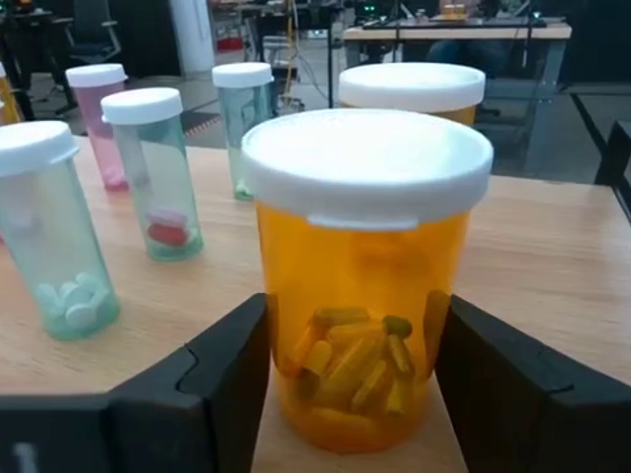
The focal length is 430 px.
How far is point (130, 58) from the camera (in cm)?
517.2
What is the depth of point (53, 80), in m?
4.513
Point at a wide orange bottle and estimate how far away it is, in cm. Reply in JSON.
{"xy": [368, 191], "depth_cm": 6.8}
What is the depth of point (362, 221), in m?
0.071
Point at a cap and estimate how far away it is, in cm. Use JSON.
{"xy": [8, 150], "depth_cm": 10.4}
